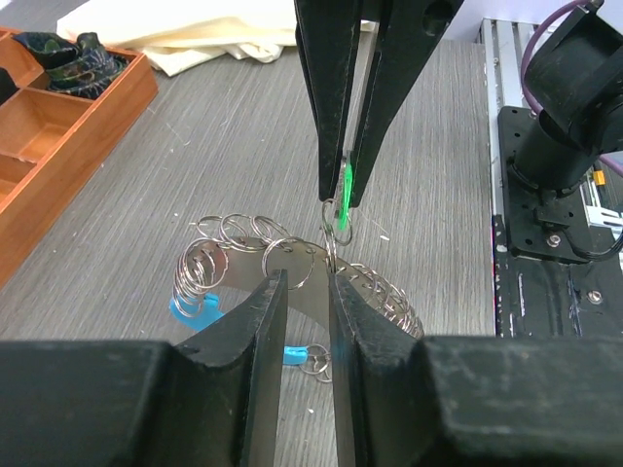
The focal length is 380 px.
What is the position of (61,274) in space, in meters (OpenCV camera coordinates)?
(-0.212, 0.034, 0.322)

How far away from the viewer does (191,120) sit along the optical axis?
43.1cm

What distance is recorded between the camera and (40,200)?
0.330 meters

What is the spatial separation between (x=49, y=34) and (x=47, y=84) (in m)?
0.052

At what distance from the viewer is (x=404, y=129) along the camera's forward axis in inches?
16.74

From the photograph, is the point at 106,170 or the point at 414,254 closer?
the point at 414,254

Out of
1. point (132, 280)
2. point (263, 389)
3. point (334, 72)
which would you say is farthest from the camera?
point (132, 280)

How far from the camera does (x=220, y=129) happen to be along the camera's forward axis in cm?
42.3

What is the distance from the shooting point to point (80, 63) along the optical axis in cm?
38.0

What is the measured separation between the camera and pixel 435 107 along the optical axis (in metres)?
0.447

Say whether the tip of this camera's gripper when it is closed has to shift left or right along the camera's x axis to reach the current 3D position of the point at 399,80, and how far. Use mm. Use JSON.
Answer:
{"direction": "right", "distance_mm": 29}

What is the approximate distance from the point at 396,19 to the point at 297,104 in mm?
359

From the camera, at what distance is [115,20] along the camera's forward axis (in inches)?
17.66

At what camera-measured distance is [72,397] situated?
3.2 cm

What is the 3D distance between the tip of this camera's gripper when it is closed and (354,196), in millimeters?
38

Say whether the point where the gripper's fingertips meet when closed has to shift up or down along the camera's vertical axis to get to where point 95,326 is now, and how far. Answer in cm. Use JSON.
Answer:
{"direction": "down", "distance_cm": 5.5}

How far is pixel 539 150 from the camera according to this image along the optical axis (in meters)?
0.339

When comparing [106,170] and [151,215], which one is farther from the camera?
[106,170]

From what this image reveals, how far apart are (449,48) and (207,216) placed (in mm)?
406

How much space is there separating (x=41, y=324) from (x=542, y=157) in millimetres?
446

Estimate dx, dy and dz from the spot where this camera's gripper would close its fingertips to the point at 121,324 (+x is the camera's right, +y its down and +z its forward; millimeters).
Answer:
(-147, 53, 149)

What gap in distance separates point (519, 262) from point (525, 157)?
0.103 m

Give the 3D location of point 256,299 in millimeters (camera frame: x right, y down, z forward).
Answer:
(-16, 18, 111)

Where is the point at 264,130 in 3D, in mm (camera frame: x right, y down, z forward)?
(-52, -116, 422)

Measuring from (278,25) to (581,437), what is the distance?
0.528m

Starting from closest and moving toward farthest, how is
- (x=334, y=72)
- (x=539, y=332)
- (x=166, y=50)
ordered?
(x=334, y=72) < (x=539, y=332) < (x=166, y=50)

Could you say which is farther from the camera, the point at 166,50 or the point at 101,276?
the point at 166,50
